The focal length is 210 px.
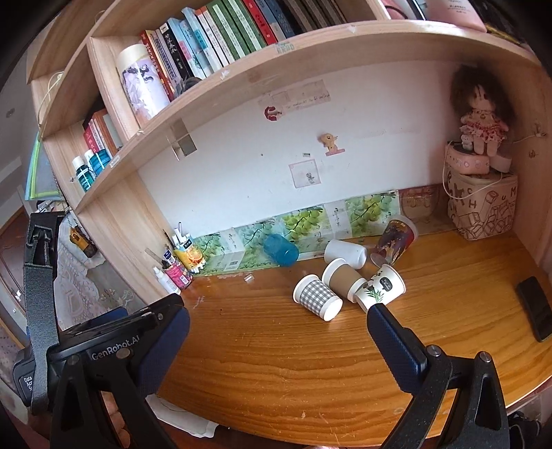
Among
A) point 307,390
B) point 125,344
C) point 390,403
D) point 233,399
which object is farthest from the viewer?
point 233,399

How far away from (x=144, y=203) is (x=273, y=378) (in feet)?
2.236

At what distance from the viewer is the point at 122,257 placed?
0.535 m

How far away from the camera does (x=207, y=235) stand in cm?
73.6

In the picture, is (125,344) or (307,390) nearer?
(125,344)

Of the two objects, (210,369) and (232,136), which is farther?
(232,136)

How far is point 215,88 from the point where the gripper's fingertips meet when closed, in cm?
24.0

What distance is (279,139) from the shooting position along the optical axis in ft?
1.592

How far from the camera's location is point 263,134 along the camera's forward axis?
485mm

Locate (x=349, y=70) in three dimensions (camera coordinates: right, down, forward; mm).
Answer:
(157, -387, 340)

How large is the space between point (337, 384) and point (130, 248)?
679 mm

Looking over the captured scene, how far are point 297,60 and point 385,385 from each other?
47.8cm

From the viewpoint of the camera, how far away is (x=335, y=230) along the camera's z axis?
2.018ft

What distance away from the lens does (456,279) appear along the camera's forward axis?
1.079 feet

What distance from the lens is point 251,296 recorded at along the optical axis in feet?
1.786

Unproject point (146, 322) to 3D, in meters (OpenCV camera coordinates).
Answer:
(-0.085, 0.050, 0.110)

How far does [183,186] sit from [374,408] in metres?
0.749

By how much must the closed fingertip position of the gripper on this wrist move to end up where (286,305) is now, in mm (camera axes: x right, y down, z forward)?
(15, 105, 347)

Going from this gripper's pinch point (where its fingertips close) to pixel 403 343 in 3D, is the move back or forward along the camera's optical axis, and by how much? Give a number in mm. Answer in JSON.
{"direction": "back", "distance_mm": 59}

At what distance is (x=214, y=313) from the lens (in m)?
0.542

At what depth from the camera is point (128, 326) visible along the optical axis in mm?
97

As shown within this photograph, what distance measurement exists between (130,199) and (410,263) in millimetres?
844

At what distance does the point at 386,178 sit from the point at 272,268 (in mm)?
401

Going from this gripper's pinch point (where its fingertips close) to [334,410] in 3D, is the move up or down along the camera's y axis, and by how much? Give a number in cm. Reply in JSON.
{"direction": "down", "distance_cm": 22.7}

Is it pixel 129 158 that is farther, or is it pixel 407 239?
pixel 407 239

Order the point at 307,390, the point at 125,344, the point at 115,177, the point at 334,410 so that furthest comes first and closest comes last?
1. the point at 115,177
2. the point at 307,390
3. the point at 334,410
4. the point at 125,344

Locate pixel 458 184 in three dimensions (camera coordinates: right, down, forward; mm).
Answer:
(419, -139, 354)
